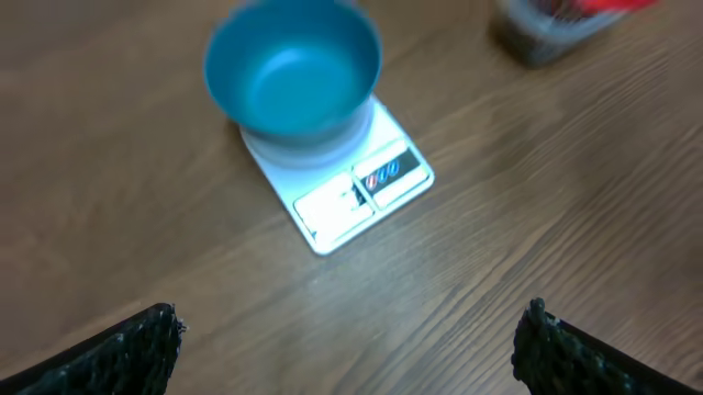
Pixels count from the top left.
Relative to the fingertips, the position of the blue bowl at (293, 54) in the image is higher.
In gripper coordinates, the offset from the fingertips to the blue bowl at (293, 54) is 68 millimeters left, 41 millimeters up and 366 millimeters forward.
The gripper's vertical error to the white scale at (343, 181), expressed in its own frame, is 78 millimeters down.
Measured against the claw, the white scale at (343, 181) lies left.
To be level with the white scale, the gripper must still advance 276 millimeters.
